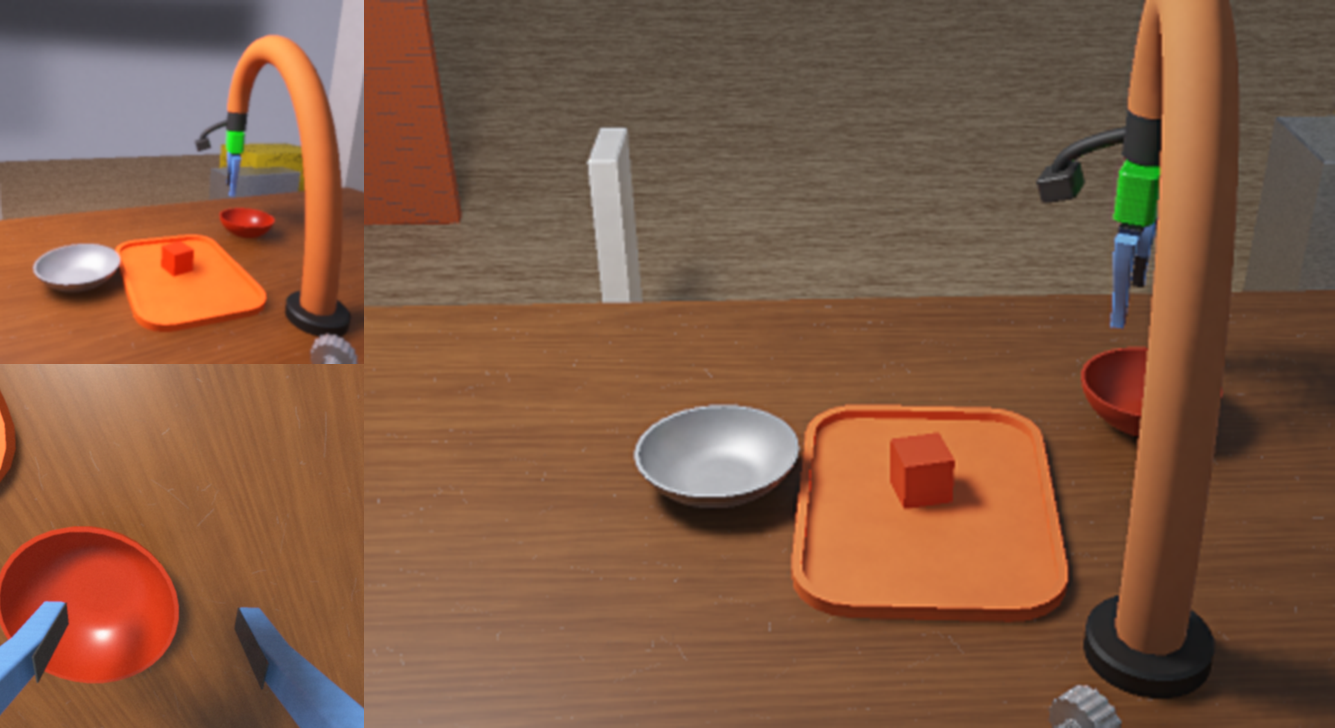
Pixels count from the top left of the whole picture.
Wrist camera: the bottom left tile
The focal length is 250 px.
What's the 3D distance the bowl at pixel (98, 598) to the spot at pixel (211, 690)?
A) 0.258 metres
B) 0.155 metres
B) 0.155 metres
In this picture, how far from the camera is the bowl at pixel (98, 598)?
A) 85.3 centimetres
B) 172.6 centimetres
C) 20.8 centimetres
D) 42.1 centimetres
C) 20.8 centimetres
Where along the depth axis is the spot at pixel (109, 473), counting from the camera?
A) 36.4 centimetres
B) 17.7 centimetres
B) 17.7 centimetres
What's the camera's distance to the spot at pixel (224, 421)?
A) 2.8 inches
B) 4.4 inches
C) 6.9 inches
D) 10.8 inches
C) 6.9 inches
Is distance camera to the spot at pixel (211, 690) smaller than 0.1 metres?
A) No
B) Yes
A) No
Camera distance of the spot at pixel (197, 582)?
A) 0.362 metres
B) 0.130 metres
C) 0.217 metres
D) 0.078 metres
C) 0.217 metres
